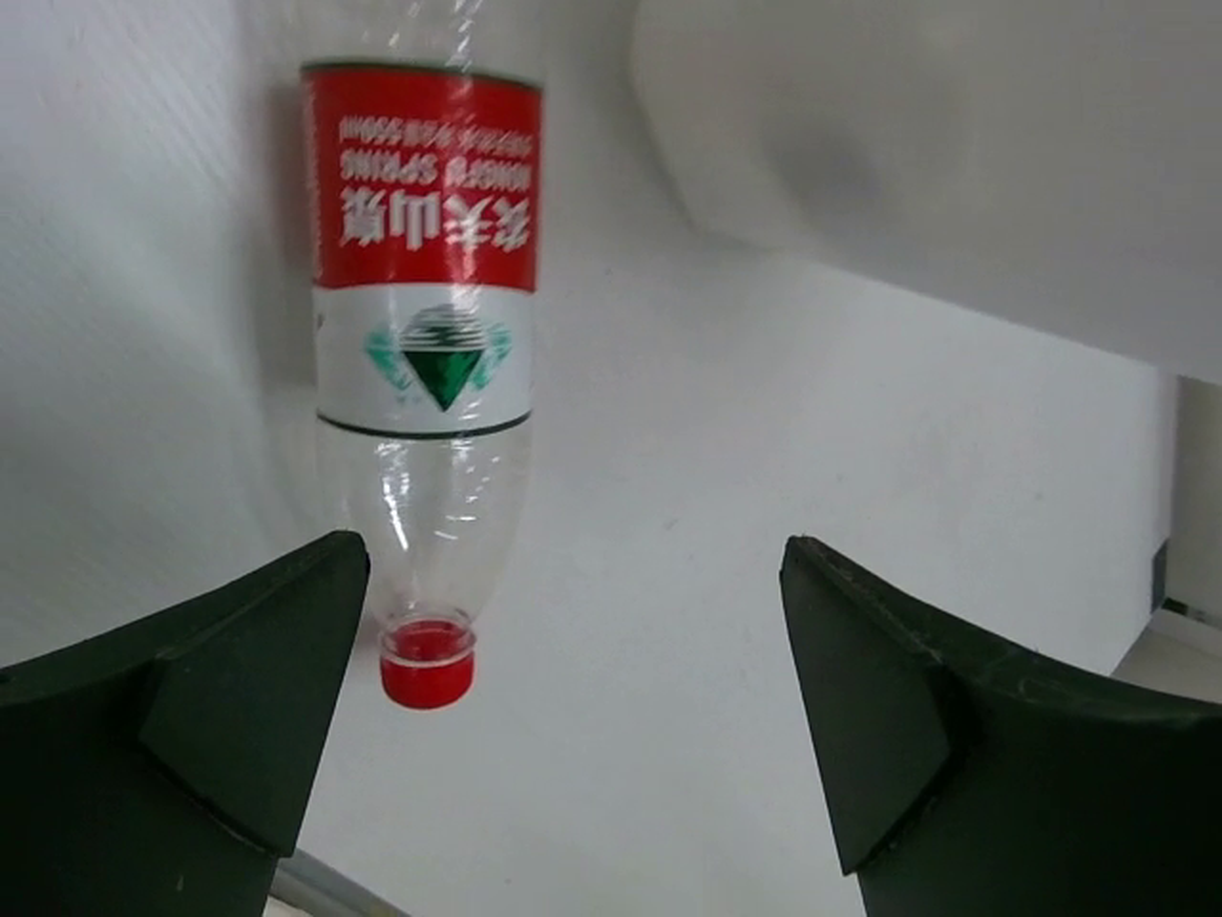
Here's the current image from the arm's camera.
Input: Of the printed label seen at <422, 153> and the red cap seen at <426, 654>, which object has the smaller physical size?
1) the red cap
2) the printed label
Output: 1
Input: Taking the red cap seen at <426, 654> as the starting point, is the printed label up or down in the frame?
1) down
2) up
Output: 2
